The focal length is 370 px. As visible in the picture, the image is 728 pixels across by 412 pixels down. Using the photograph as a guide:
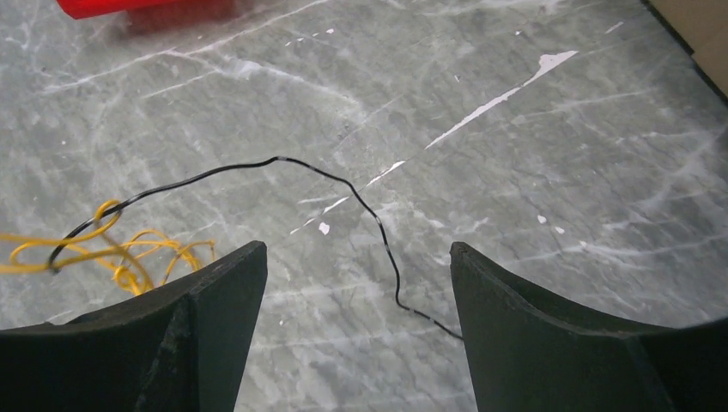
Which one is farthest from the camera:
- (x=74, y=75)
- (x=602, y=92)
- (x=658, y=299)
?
(x=74, y=75)

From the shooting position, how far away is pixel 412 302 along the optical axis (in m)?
0.206

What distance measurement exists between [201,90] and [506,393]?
0.253 metres

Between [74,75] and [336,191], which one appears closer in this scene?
[336,191]

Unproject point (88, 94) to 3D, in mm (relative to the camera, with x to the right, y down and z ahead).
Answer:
(-207, -80, 270)

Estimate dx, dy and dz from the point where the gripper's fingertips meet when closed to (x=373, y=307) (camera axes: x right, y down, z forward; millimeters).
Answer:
(7, 39, 61)

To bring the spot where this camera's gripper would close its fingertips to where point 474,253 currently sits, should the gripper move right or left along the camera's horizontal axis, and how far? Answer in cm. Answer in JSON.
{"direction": "right", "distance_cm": 4.2}

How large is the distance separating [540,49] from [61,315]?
348 millimetres

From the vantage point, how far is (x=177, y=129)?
252 millimetres

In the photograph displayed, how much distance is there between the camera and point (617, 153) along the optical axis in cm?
19.8

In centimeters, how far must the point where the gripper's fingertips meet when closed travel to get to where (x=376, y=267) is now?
6.7

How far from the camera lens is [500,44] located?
0.219 meters

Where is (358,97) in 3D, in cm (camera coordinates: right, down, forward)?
(-0.8, -6.6, 23.1)

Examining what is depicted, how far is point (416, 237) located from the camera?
21.1 cm

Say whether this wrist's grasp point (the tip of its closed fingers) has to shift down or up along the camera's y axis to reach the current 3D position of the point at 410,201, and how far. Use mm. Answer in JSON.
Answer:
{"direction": "up", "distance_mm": 20}

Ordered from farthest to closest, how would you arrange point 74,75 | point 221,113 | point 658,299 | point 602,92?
point 74,75
point 221,113
point 602,92
point 658,299

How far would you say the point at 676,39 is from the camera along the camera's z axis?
0.661ft

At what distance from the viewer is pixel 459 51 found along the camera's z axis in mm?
223

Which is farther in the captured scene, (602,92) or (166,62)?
(166,62)

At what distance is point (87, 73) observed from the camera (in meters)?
0.274

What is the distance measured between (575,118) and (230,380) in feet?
0.683

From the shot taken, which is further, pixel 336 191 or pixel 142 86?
pixel 142 86

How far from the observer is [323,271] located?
0.218 meters

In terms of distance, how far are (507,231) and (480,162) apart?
0.041m

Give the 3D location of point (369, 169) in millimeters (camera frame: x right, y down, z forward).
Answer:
(-1, -21, 222)

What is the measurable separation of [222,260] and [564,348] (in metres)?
0.101

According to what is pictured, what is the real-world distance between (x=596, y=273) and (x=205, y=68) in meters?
0.272
